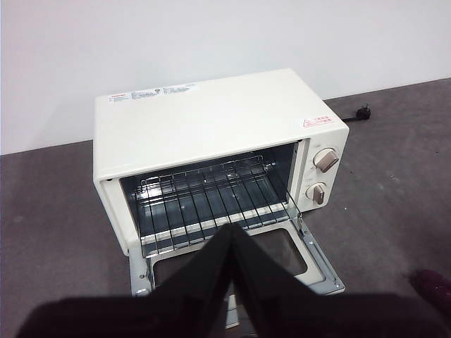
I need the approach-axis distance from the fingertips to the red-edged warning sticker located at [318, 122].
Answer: About 35.9 centimetres.
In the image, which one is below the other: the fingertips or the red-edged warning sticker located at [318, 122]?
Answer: In the image, the fingertips are below the red-edged warning sticker located at [318, 122].
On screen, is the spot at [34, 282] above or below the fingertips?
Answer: In the shot, the spot at [34, 282] is below the fingertips.
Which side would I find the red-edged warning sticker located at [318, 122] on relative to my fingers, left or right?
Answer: I'd say right.
